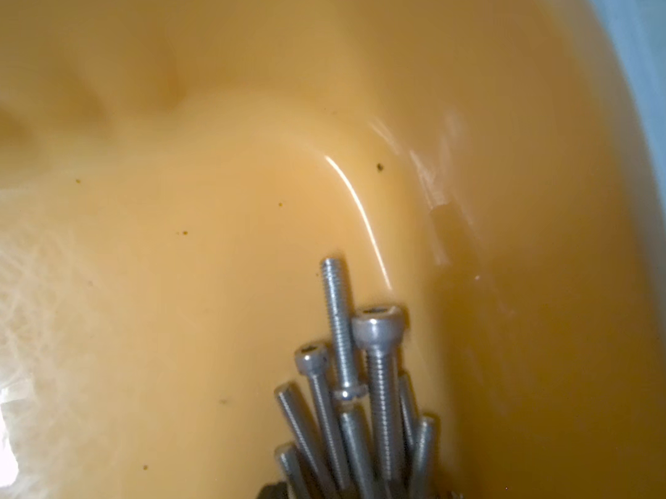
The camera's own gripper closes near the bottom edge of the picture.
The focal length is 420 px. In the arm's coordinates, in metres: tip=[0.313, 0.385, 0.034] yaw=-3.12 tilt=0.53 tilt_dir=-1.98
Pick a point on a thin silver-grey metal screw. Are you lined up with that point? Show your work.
Thin silver-grey metal screw: at (378, 324)
Going straight down, the gripper lands at: (312, 476)
Offset right in the image ≈ 0.016 m
Offset up in the image ≈ 0.037 m
Image right, in the arm's axes = (cos(yaw), sin(yaw)) = (cos(-3.12), sin(-3.12)) = (-1.000, -0.022)
Image up, in the arm's axes = (-sin(yaw), cos(yaw)) = (0.022, -1.000)
Move = offset right × image right + offset up × image up = 0.016 × (-1.000, -0.022) + 0.037 × (0.022, -1.000) = (-0.015, -0.037) m
Target = tip + move = (0.313, 0.385) + (-0.015, -0.037) = (0.298, 0.348) m
Distance to move = √((-0.015)² + (-0.037)²) = 0.040 m
Lined up (within 0.02 m)? 0.040 ≥ 0.02, so no
